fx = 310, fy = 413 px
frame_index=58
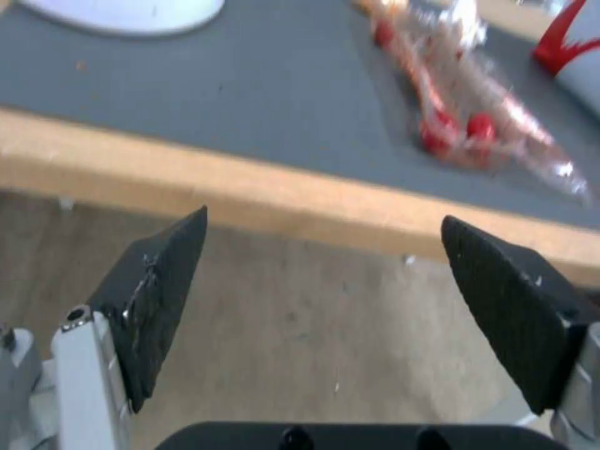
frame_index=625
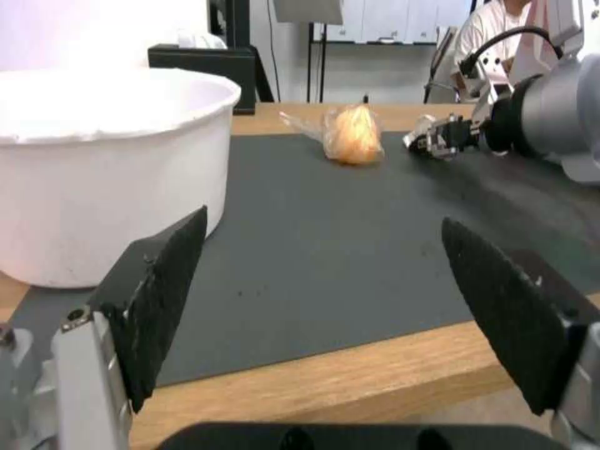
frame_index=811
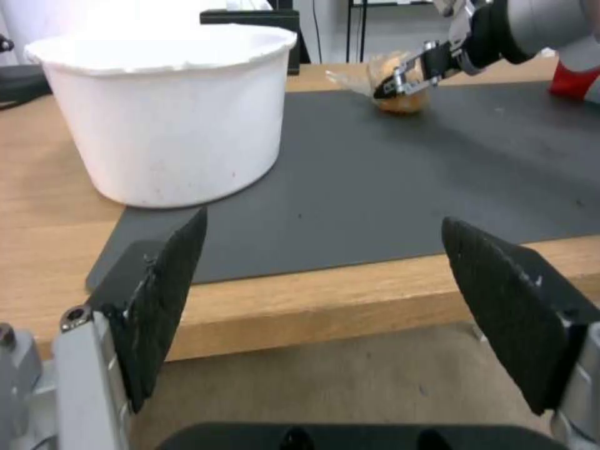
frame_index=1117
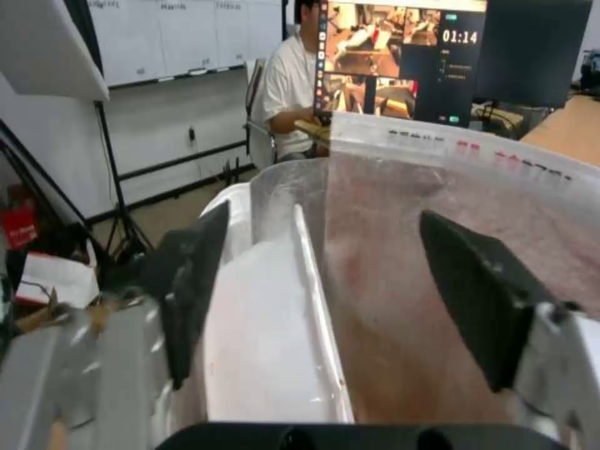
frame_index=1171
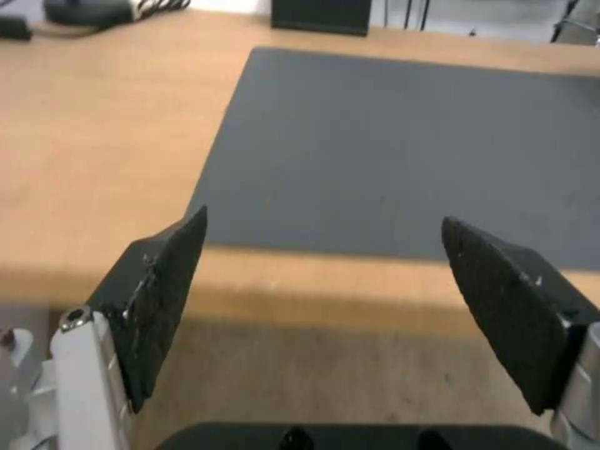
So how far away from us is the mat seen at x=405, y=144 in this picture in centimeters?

31.5

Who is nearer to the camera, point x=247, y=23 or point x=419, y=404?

point x=247, y=23

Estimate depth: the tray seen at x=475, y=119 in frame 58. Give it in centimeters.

27.0

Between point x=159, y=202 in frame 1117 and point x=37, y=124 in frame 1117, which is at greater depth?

point x=159, y=202 in frame 1117

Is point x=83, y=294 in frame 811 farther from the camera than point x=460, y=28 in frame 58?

No.

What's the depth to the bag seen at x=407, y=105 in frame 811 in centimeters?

42.9

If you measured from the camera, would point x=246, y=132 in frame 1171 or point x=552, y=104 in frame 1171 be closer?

point x=246, y=132 in frame 1171

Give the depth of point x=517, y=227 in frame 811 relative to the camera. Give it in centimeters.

24.0

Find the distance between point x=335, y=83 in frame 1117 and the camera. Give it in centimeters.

121.2

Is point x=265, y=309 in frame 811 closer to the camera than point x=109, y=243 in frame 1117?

Yes.

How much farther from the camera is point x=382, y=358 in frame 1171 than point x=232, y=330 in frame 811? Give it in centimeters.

85.1

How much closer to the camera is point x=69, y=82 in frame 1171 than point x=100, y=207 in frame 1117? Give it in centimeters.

209.0

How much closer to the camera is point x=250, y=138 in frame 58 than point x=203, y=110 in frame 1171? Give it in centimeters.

13.1

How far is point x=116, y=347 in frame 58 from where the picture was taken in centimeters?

7.5

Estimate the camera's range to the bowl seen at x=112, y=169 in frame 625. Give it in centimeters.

19.2

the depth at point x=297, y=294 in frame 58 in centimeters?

104.1

